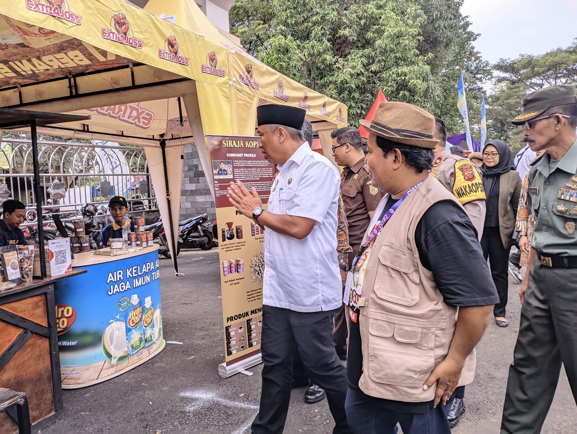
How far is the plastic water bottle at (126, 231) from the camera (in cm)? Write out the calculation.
Edges: (127, 215), (124, 243)
True size ≈ 27.5 cm
Size in pixels = √((127 − 124)² + (243 − 215)²) = 28 px
Focal length ≈ 400 px
Depth = focal length × true size ÷ size in pixels = 400 × 27.5 ÷ 28 = 392.9 cm
